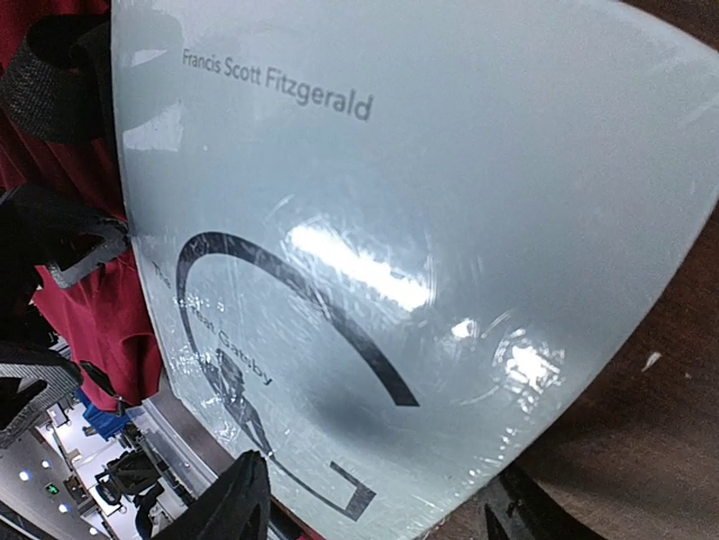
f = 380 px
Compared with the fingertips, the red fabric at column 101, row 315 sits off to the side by 160 mm to the left.
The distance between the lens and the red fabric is 190 mm.
